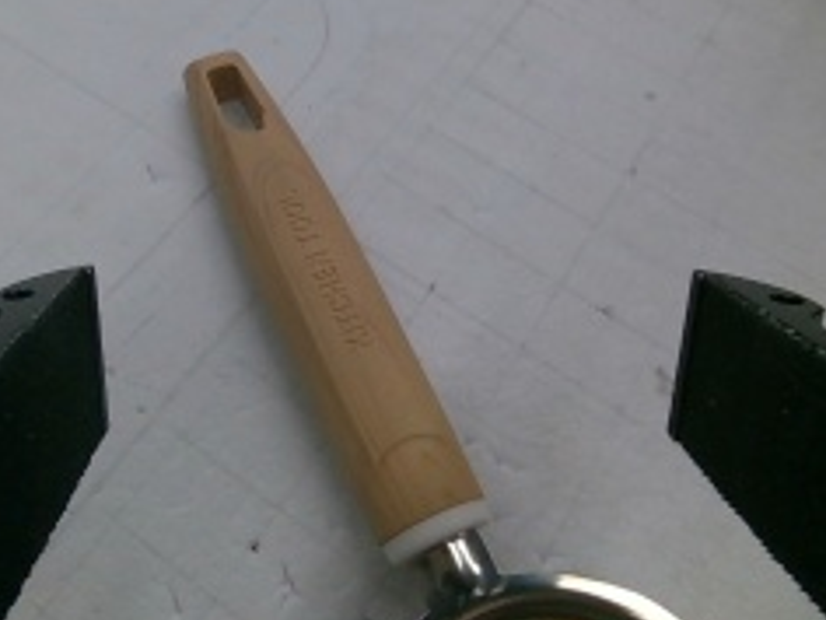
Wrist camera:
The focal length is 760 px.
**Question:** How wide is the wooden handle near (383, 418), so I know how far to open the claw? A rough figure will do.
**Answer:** 2 centimeters.

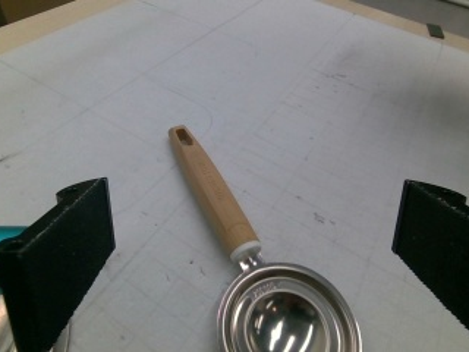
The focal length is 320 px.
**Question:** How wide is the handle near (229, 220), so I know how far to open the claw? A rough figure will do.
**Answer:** 2 centimeters.

